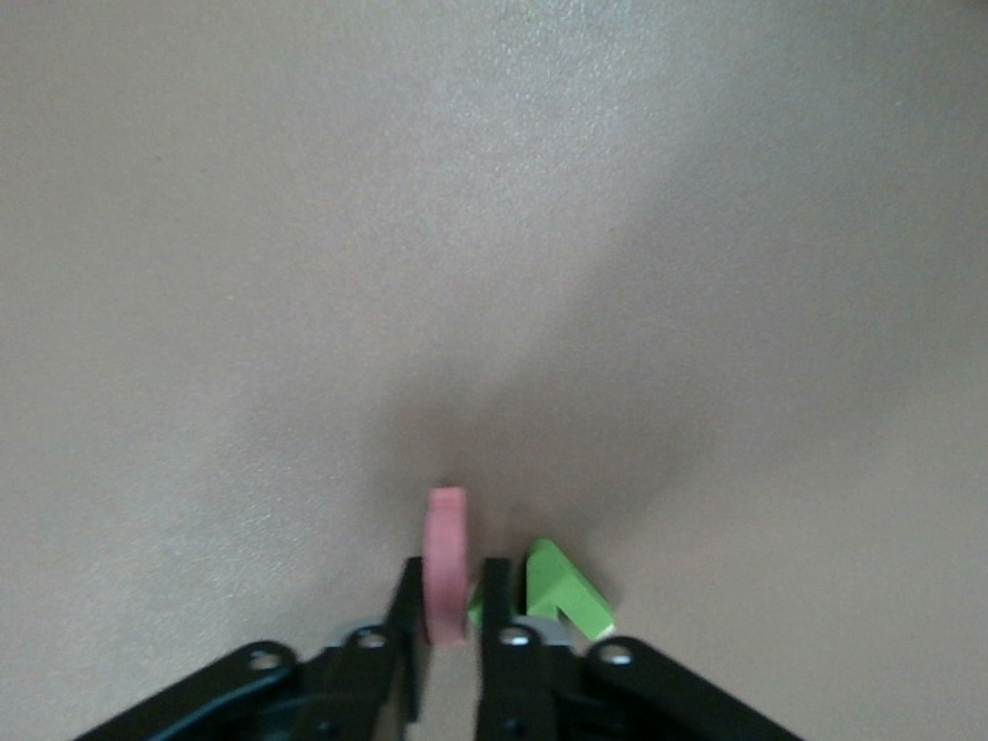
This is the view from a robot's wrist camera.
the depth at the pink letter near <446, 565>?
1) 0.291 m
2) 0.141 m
2) 0.141 m
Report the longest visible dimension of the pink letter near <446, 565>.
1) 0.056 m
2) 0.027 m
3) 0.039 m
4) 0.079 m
3) 0.039 m
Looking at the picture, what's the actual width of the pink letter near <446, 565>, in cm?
1.1 cm
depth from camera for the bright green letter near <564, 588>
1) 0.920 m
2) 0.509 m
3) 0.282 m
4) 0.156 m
4) 0.156 m
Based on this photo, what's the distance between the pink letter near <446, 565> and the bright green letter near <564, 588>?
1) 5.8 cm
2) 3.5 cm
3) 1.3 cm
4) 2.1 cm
2) 3.5 cm
